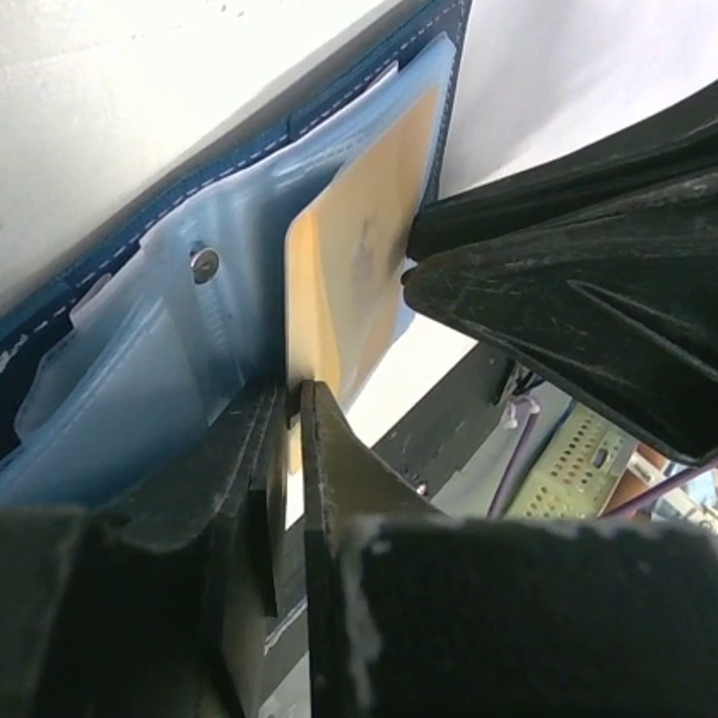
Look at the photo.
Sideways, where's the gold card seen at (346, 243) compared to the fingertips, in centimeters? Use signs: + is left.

-1

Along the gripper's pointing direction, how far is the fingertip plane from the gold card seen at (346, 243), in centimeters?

2

